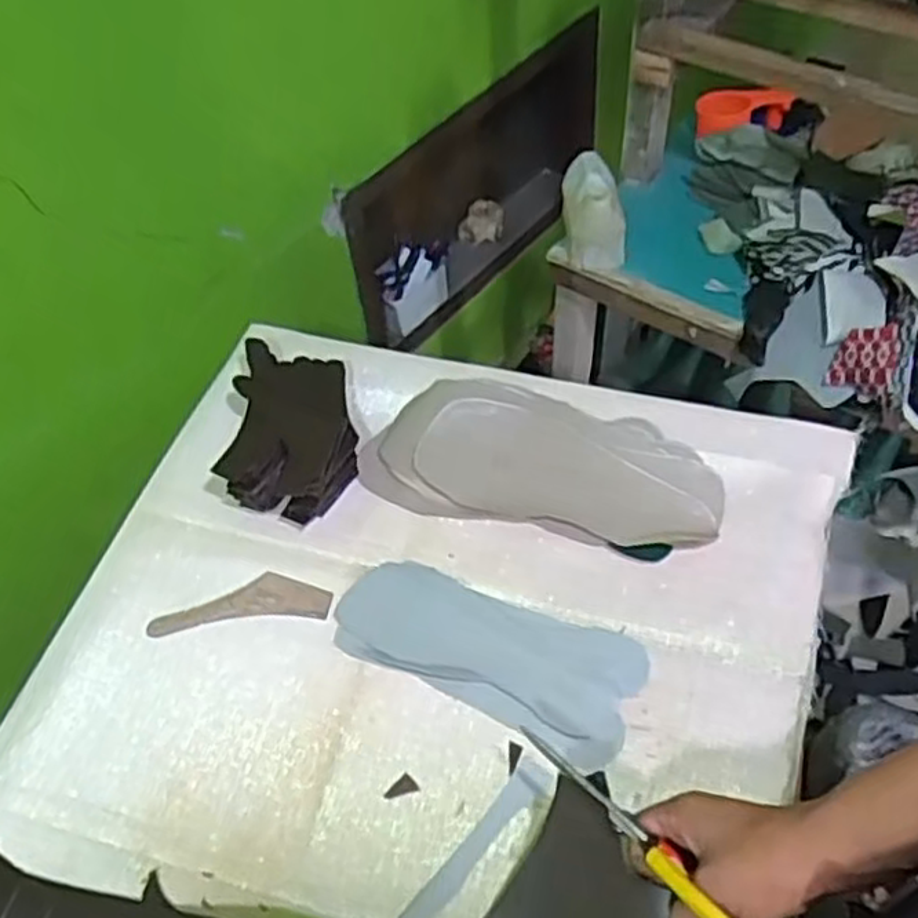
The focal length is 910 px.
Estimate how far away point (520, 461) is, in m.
0.795
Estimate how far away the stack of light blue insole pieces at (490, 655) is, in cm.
72.9
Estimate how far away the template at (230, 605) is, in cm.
77.2
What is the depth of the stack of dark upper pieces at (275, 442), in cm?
84.7
